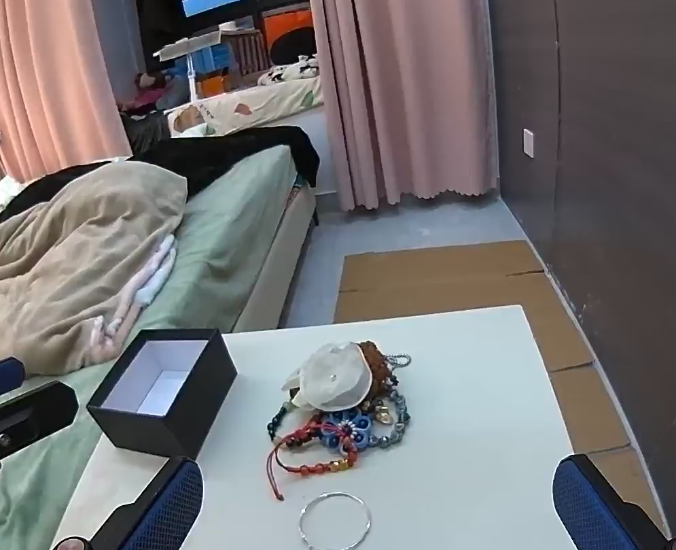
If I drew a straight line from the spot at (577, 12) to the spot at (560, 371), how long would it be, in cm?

87.5 centimeters

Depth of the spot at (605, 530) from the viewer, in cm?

6.2 centimeters

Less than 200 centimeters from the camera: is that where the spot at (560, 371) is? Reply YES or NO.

YES

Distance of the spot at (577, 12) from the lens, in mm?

725 millimeters

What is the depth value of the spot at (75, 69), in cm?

155.8 centimeters

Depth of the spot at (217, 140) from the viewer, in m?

1.353 meters

